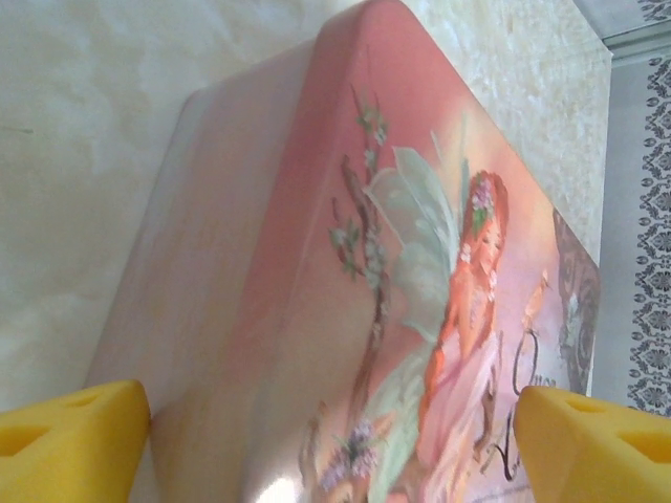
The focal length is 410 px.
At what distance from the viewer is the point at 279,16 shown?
0.565 feet

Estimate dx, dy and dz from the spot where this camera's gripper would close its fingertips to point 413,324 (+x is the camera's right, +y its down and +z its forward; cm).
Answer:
(2.0, -1.7, 0.8)

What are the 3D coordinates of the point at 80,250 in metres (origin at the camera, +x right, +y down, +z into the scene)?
(-0.076, -0.001, 0.125)

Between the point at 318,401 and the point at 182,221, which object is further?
the point at 182,221

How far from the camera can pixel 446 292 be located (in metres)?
0.11

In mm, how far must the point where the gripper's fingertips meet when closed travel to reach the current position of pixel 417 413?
26

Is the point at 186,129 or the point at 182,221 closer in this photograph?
the point at 182,221

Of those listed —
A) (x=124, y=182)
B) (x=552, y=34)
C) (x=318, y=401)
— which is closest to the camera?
(x=318, y=401)

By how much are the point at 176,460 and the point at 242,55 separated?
0.472 ft

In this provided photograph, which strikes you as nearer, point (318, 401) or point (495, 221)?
point (318, 401)

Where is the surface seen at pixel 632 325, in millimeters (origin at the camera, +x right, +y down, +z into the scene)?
(475, 110, 637)

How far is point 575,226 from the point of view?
509 millimetres

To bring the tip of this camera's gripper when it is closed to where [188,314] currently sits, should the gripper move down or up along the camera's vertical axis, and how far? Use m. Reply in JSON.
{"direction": "up", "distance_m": 0.020}

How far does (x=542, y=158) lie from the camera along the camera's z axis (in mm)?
410

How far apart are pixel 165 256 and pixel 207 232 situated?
21 millimetres

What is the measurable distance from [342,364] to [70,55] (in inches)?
4.67

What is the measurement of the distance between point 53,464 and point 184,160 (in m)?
0.09

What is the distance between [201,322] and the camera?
3.61 inches

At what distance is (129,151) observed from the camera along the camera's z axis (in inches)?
5.25

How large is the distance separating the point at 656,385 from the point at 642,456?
738mm

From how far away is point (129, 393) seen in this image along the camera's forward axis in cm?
8.6

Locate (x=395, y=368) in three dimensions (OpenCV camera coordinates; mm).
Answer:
(16, 27, 97)

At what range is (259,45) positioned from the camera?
0.545 ft

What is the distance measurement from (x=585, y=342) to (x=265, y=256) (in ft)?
0.72

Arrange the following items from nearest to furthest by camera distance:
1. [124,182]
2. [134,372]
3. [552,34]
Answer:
[134,372]
[124,182]
[552,34]

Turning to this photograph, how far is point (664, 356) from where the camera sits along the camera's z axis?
2.016 ft

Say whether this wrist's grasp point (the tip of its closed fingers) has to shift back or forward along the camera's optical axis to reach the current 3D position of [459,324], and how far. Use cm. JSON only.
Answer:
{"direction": "forward", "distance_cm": 2.6}
